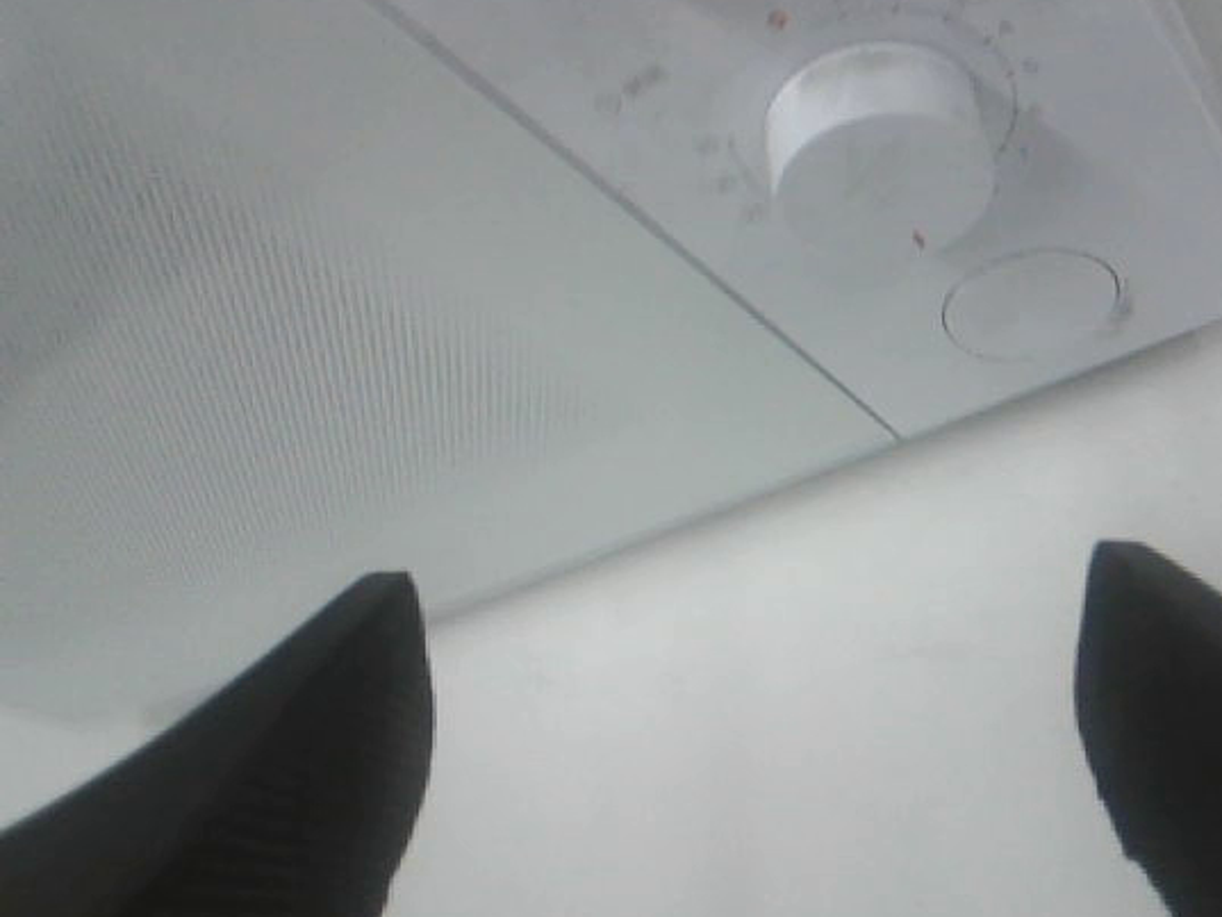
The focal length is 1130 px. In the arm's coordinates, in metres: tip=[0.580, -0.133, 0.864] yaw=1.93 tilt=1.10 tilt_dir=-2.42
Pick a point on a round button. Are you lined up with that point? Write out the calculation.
Round button: at (1029, 306)
Going straight down, the gripper lands at: (1120, 861)
Offset right in the picture ≈ 0.016 m, ignoring height (the point only appears left of the landing spot because of the viewpoint)
Offset up in the picture ≈ 0.094 m
Picture right, in the arm's axes = (cos(yaw), sin(yaw)) = (cos(1.93), sin(1.93)) = (-0.352, 0.936)
Picture up, in the arm's axes = (-sin(yaw), cos(yaw)) = (-0.936, -0.352)
Move = offset right × picture right + offset up × picture up = 0.016 × (-0.352, 0.936) + 0.094 × (-0.936, -0.352) = (-0.094, -0.018) m
New position = tip + move = (0.580, -0.133) + (-0.094, -0.018) = (0.486, -0.151) m
Length of the move = √((-0.094)² + (-0.018)²) = 0.096 m
Lined up (within 0.02 m)? 0.096 ≥ 0.02, so no
